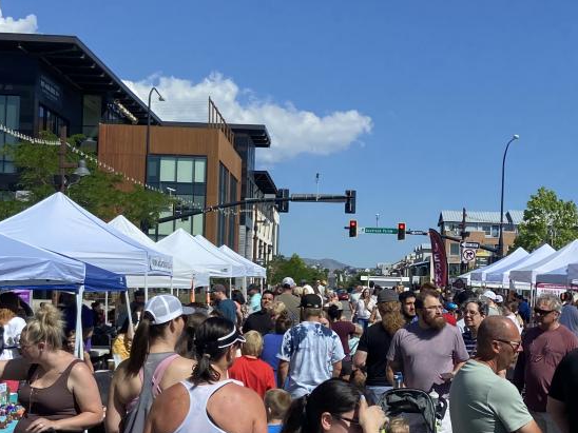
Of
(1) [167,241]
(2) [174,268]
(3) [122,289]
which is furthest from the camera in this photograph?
(1) [167,241]

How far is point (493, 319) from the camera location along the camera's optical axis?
5585 millimetres

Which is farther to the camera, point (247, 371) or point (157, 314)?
point (247, 371)

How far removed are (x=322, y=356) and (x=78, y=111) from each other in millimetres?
54431

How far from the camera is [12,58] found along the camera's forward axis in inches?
2043

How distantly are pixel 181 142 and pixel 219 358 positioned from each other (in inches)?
2195

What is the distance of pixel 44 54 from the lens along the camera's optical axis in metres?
52.1

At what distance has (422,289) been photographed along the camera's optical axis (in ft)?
24.6

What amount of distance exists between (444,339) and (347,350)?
5484mm

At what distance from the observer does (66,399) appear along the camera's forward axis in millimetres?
5073

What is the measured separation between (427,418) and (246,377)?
1736mm

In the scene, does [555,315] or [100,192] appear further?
[100,192]

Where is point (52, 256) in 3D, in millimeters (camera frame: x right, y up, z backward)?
(-2626, -461, -10216)

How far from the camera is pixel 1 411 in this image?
7.51 meters

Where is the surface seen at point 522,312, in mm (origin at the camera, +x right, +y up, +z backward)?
(6160, -2536, -22708)

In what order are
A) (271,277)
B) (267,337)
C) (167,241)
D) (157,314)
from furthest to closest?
(271,277)
(167,241)
(267,337)
(157,314)

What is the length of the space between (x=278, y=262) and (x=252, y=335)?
212 feet

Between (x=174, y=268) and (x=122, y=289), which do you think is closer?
(x=122, y=289)

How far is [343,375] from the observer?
829cm

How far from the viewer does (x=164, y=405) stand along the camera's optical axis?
3634 mm

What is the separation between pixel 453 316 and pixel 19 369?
864cm

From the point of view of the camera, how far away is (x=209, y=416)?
11.8ft

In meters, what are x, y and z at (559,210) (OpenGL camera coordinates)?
(16.18, 0.38, -51.52)
